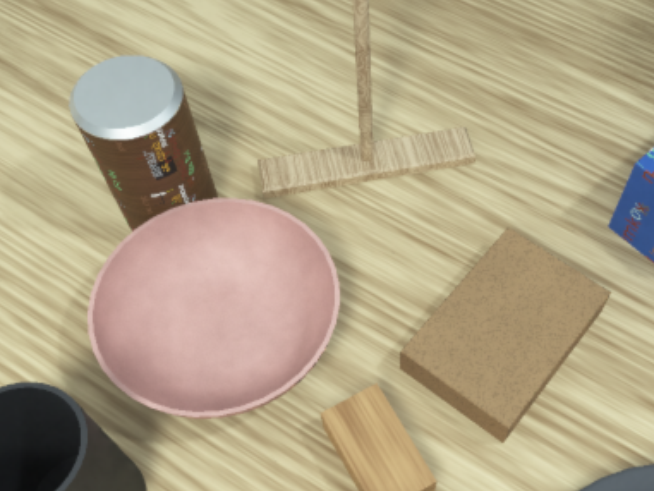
the can at (141, 136) camera depth	48 cm.
point-to-point distance point (261, 186)–the bowl at (213, 308)	10 cm.
the bowl at (213, 308) depth from viewpoint	54 cm.
measured depth of point (57, 268)	57 cm.
